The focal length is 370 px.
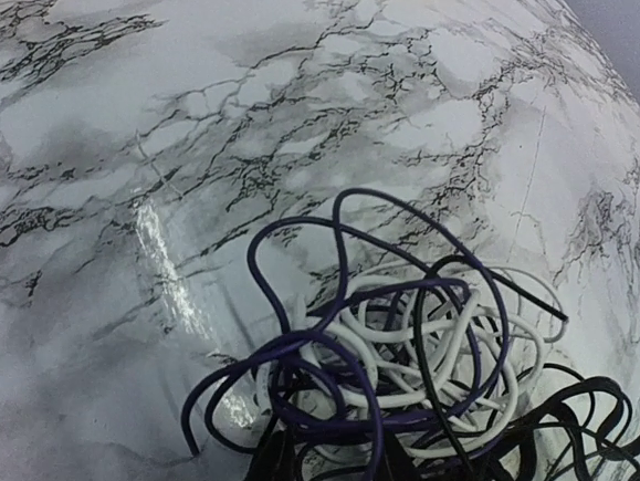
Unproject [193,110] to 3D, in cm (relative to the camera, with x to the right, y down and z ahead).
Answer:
(-4.5, -4.6, 12.3)

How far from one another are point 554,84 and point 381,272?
0.243 metres

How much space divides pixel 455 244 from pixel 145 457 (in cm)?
12.8

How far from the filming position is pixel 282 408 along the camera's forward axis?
0.091 m

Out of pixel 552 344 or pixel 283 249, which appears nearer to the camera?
pixel 283 249

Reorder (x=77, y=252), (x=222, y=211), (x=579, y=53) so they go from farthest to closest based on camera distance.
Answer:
(x=579, y=53) → (x=222, y=211) → (x=77, y=252)

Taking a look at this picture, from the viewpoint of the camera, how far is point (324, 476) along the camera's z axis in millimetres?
98

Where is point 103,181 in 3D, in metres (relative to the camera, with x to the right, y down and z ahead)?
(-0.068, -0.019, 0.103)

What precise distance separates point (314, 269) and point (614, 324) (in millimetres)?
193

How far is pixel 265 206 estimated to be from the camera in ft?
0.395

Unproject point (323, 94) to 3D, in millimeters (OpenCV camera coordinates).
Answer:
(1, -60, 145)

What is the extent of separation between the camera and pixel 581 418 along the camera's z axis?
5.57 inches

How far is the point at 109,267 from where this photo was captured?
0.097 m

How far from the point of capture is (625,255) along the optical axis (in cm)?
20.2

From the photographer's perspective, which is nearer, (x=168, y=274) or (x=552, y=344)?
(x=168, y=274)

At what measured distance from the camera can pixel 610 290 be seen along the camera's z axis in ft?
0.596

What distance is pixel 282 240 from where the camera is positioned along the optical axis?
118mm

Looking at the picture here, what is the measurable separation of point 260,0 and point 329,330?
0.502 ft

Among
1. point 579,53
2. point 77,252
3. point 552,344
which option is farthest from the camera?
point 579,53

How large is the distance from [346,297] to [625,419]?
20.2cm

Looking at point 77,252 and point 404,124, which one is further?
point 404,124

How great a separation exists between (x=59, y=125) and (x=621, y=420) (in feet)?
1.020

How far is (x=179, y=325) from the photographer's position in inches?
3.90
